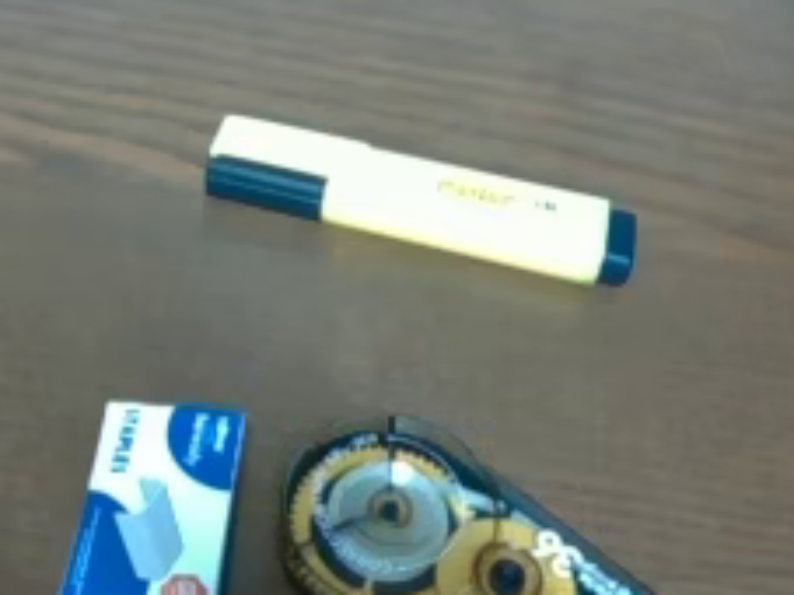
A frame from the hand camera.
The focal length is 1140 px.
Query: Longest visible extent of the highlighter located at column 299, row 173? Give it in centimetres. Use a full sentence.
Result: The real-world length of the highlighter located at column 299, row 173 comes to approximately 11.7 cm.
Query: Does the highlighter located at column 299, row 173 stretch wider than 0.99 cm? Answer yes or no.
Result: Yes.
Query: Report the depth value at the highlighter located at column 299, row 173. Give it in centimetres. Use a full sentence.
Result: The distance from the camera to the highlighter located at column 299, row 173 is 30.8 cm.
